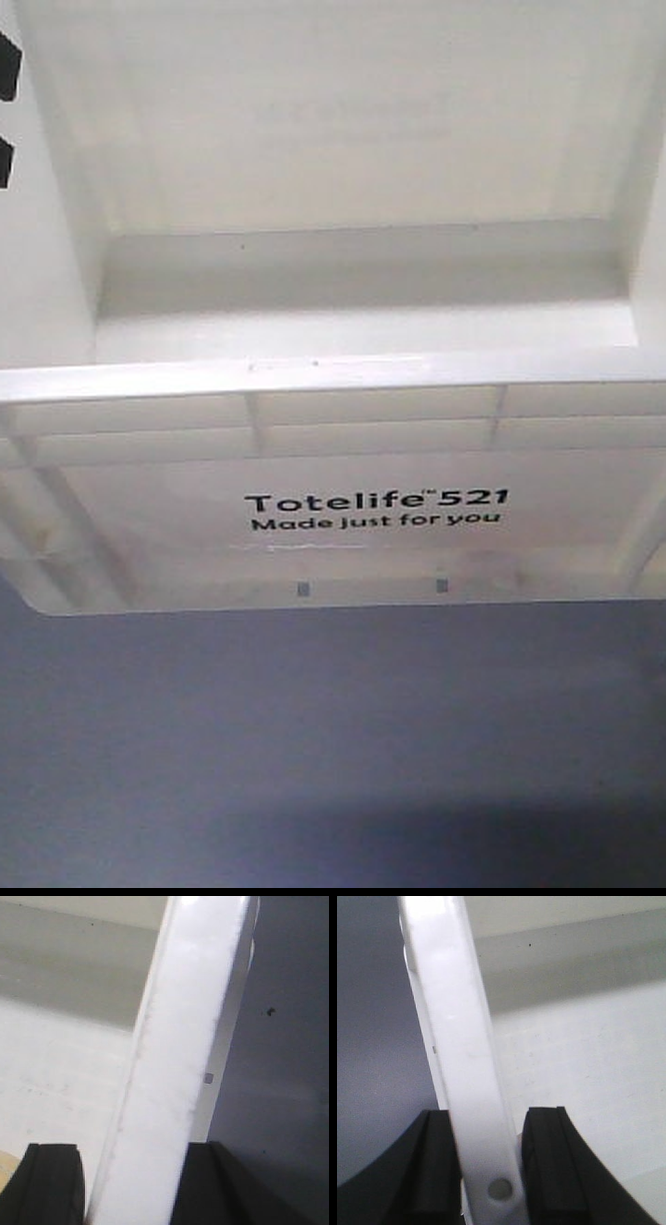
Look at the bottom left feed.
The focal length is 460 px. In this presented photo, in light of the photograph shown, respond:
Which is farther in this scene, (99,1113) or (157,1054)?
(99,1113)

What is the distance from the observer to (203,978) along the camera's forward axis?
0.314ft

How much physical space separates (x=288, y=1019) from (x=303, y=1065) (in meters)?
0.13

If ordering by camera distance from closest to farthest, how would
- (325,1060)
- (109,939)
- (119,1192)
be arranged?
(119,1192)
(109,939)
(325,1060)

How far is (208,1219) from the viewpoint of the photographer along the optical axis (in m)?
0.09

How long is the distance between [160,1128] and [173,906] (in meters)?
0.05

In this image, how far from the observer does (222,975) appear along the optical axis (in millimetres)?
96

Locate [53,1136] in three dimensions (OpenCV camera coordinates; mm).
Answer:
(-77, 53, 315)

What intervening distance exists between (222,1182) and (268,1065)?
3.668 feet

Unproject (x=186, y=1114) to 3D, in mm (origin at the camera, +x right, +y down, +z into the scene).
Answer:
(4, 11, 92)

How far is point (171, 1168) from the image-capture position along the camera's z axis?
90mm

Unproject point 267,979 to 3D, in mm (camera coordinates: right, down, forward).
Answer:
(270, -214, 1237)

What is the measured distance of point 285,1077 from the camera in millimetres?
1179

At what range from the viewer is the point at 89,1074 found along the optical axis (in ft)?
1.04

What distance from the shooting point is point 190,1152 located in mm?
106

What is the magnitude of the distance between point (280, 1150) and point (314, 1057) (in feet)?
0.82

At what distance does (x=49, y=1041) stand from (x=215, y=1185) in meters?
0.24

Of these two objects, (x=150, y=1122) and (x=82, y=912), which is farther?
(x=82, y=912)

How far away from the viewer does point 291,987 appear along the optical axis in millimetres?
1232

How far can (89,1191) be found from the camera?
1.160 feet

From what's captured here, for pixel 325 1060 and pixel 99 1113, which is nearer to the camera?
pixel 99 1113

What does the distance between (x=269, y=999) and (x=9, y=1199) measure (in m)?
1.19

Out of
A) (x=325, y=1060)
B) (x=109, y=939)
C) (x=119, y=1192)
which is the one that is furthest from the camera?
(x=325, y=1060)
